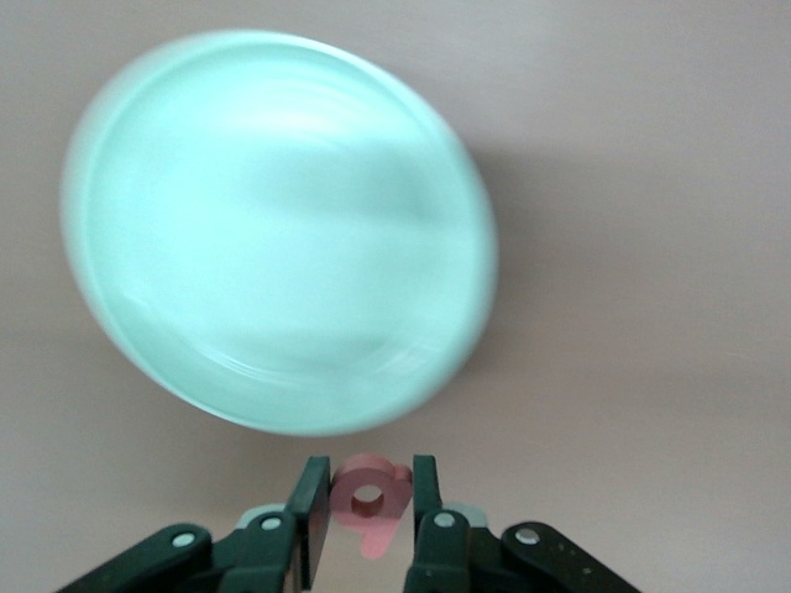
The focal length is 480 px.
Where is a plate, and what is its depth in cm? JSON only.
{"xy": [278, 227], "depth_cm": 24.2}
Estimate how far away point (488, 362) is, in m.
0.275
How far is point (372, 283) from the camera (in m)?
0.251
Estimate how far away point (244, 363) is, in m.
0.270
